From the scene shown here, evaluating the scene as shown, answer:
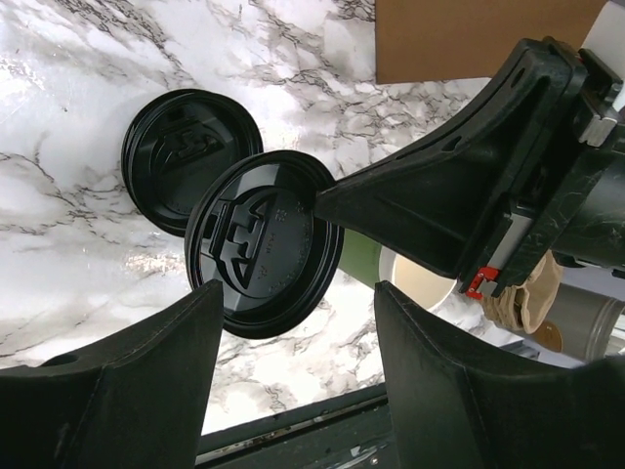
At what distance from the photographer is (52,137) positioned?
0.694ft

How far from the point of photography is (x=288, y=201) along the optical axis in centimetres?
19.7

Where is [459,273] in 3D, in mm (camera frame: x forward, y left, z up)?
(185, -70, -16)

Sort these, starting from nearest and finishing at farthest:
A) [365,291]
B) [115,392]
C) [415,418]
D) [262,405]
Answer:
[115,392] < [415,418] < [262,405] < [365,291]

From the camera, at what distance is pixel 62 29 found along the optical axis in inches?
8.01

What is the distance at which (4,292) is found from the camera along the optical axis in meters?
0.21

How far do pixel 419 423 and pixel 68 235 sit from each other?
0.23m

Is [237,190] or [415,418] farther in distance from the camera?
[237,190]

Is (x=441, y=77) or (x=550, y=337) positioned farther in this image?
(x=550, y=337)

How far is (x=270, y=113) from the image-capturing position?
29.2 centimetres

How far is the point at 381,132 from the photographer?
371mm

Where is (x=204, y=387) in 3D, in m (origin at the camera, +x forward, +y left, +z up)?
(0.120, 0.035, -0.047)

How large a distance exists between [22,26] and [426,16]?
10.50 inches

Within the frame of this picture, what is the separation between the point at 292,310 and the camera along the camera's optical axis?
20.6 cm

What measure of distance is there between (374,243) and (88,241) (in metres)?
0.18

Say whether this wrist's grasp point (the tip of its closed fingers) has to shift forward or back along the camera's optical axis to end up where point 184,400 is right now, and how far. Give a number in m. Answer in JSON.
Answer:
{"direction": "back", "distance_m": 0.048}

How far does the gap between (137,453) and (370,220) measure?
0.15m

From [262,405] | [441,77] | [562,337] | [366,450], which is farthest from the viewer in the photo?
[562,337]

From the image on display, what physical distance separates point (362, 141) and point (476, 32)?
125 mm

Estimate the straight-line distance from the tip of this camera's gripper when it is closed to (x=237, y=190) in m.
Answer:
0.06

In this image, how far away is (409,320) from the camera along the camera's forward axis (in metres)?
0.10

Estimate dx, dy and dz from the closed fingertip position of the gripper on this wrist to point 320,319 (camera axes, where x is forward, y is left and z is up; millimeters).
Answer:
(230, -12, -61)

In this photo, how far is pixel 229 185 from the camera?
6.54 inches

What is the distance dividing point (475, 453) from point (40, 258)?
0.810 feet

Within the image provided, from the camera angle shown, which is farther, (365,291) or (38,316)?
(365,291)

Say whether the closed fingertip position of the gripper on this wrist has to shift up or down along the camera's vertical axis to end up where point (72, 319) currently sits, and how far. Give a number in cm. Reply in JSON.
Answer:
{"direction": "down", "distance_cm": 3.2}

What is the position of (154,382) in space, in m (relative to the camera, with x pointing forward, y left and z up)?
(0.083, 0.035, -0.031)
